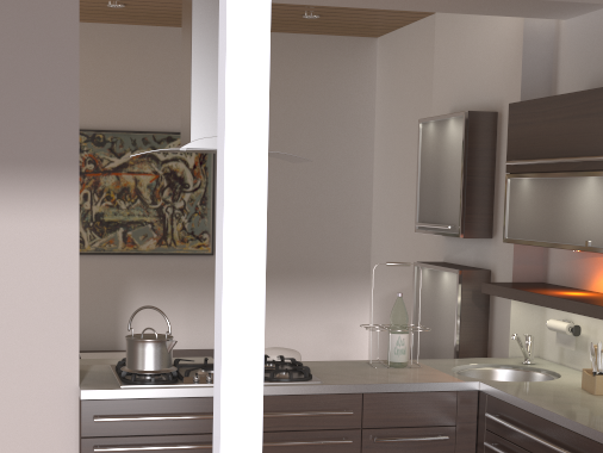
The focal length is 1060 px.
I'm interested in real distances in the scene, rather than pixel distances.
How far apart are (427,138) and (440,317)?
93 centimetres

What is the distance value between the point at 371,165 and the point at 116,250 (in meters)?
1.83

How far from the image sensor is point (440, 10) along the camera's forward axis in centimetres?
460

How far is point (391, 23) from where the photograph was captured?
6660 mm

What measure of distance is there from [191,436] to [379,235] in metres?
3.40

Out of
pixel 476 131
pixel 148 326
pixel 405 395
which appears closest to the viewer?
pixel 405 395

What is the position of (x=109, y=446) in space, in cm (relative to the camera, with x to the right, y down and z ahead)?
(-72, 82, 388)

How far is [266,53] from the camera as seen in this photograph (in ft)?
1.97

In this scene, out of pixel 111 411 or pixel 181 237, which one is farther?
pixel 181 237

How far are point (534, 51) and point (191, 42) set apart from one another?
169 centimetres

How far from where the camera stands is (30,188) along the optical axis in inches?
152

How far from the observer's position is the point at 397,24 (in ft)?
22.0

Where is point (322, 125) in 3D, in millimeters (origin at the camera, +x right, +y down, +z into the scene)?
(137, -672, 7186)

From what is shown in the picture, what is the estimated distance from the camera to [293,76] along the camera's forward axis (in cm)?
712

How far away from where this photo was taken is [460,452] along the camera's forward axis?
4.25m

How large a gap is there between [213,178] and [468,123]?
235 cm

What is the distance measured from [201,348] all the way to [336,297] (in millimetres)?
993

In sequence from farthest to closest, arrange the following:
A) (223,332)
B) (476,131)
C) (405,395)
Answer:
(476,131), (405,395), (223,332)

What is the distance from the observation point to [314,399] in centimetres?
408

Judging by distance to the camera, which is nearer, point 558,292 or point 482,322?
point 558,292

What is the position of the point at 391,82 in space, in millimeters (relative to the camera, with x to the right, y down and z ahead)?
(580, -925, 6985)

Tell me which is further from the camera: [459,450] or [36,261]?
[459,450]

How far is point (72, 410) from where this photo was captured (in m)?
3.92
